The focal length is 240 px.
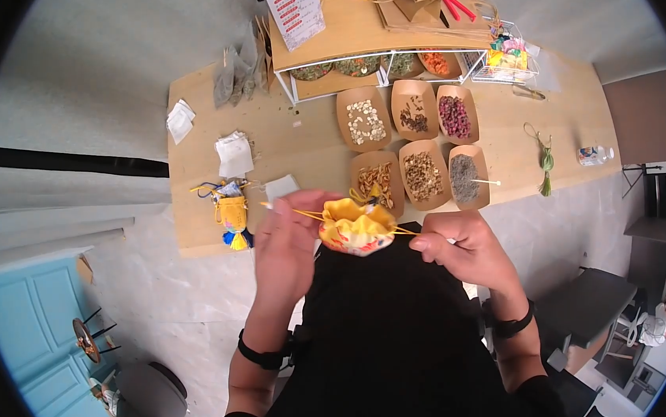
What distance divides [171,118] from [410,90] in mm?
727

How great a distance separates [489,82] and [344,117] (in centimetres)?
49.9

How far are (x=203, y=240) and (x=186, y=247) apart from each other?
79 millimetres

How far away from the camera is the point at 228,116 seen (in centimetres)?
61.2

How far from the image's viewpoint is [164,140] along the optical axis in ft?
2.010

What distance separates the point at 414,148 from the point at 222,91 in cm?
52.6

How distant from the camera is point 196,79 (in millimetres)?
613

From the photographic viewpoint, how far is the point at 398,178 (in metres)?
0.576

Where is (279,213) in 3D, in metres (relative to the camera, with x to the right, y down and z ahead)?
(-0.049, 0.005, 0.217)

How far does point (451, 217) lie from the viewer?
0.691 ft

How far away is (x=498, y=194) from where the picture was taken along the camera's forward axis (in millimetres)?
592

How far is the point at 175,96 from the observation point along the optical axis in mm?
615

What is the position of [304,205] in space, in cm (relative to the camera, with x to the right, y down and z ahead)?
(-2.7, -0.3, 23.0)

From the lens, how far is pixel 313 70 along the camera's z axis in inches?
21.31

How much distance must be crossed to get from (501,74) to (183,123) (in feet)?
3.293

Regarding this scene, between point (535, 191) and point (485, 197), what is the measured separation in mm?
258

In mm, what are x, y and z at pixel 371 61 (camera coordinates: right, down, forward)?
(95, -377, 535)

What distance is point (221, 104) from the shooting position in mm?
594
